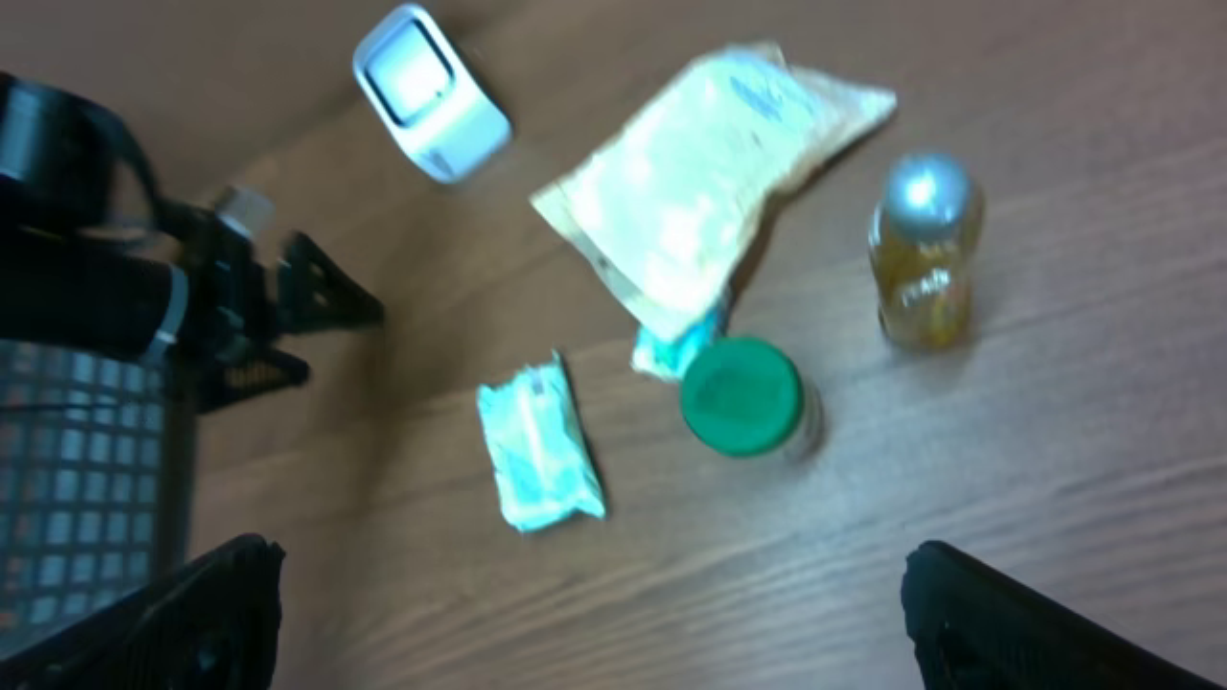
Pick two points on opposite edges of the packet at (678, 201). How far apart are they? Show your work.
Real size ≈ 21.7 cm
Edges: (599, 273), (821, 73)
Apparent size = √((821 − 599)² + (273 − 73)²) = 299 px
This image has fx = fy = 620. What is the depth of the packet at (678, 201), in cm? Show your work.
Depth = focal length × real size ÷ apparent size = 620 × 21.7 ÷ 299 = 45.0 cm
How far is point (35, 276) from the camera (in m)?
0.303
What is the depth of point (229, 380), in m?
0.421
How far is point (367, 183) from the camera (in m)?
0.650
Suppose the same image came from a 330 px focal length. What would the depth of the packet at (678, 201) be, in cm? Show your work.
Depth = focal length × real size ÷ apparent size = 330 × 21.7 ÷ 299 = 23.9 cm
